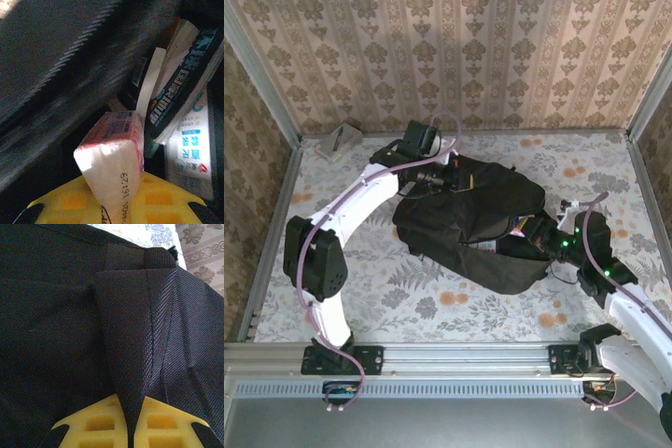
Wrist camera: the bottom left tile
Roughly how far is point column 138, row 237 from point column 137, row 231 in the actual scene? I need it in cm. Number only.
1.3
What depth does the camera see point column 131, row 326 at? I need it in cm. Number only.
8.7
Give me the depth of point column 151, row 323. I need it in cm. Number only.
8.8
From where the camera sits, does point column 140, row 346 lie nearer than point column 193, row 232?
yep
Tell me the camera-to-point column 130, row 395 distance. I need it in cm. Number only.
7.2
